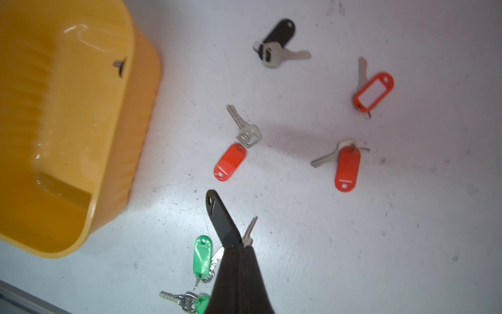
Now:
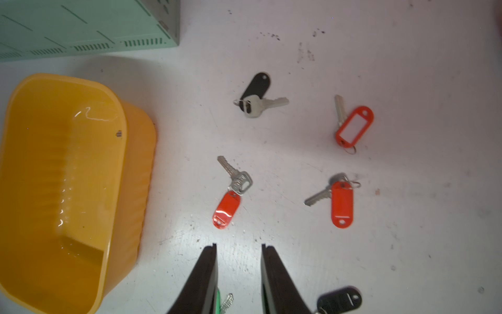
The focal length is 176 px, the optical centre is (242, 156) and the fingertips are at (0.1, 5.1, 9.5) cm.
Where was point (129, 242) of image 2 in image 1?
[120, 182]
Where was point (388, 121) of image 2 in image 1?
[406, 92]
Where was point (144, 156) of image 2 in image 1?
[147, 91]
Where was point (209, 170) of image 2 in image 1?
[216, 118]
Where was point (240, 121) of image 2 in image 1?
[256, 69]
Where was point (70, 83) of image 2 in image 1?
out of view
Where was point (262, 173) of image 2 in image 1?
[273, 128]
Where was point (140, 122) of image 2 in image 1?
[146, 54]
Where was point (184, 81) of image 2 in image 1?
[200, 15]
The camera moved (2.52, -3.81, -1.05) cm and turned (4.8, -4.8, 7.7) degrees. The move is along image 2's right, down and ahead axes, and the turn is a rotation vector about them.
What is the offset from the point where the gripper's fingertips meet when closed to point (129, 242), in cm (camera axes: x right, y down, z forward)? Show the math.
Match in image 1: (120, 182)
Lens distortion: small, but non-square pixels can throw off triangulation
Depth ~ 21.7 cm
Right of the camera ~ -14.0 cm
Down from the camera ~ 9.9 cm
From the fingertips = (right, down, depth) - fingertips = (-14.0, 9.9, 21.7) - (0.1, 5.1, 9.5) = (-14.1, 4.8, 12.2) cm
Between the fingers? no
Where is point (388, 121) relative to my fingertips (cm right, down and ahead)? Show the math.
Match in image 1: (406, 92)
Lens distortion: small
Corrected for the turn = (406, 92) rotated by (-4.8, 4.8, -7.7) degrees = (420, 80)
Parallax in y = 80 - 121 = -41 px
Pixels from centre = 80 - 156 = -76 px
Depth = (focal length * move down - pixels from centre * move ahead) / parallax = (176 * (-3.81) - (-76) * (-1.05)) / (-41) = (-670.56 - 79.8) / (-41) = -750.36 / (-41) = 18.3 cm
Right of the camera ~ 15.2 cm
Down from the camera ~ -3.4 cm
From the fingertips = (right, down, depth) - fingertips = (15.2, -3.4, 18.3) - (0.1, 5.1, 9.5) = (15.1, -8.5, 8.8) cm
Between the fingers? no
